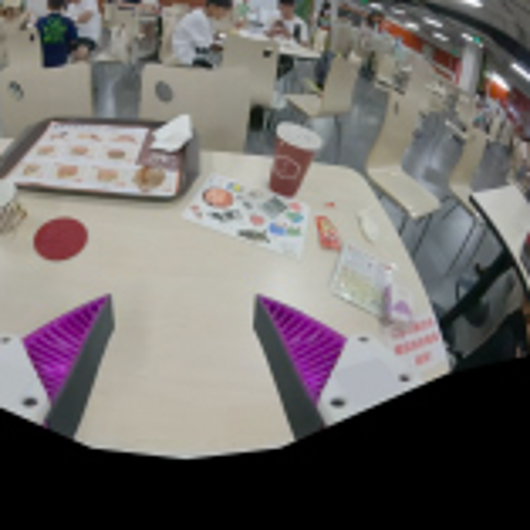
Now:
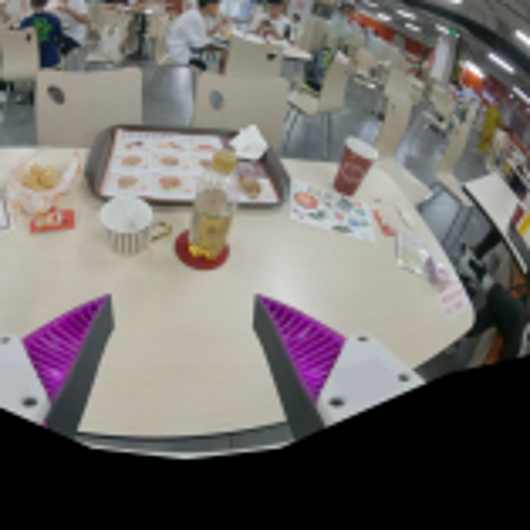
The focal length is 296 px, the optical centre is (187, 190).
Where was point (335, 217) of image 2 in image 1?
[250, 220]
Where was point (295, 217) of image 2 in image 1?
[190, 215]
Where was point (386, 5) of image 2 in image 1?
[412, 11]
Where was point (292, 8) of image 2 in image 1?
[315, 13]
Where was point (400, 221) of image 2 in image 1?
[357, 232]
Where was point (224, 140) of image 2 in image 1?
[151, 130]
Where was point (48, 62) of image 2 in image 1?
[53, 61]
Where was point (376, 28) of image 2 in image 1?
[406, 38]
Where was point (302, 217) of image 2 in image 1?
[199, 216]
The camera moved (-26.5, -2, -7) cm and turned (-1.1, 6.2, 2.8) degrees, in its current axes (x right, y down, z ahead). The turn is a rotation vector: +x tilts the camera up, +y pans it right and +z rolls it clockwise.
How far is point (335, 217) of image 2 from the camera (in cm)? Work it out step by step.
Match in image 1: (250, 220)
Lens distortion: too large to triangulate
Depth: about 58.5 cm
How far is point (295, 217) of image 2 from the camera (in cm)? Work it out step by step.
Match in image 1: (190, 215)
Lens distortion: too large to triangulate
Depth: about 57.0 cm
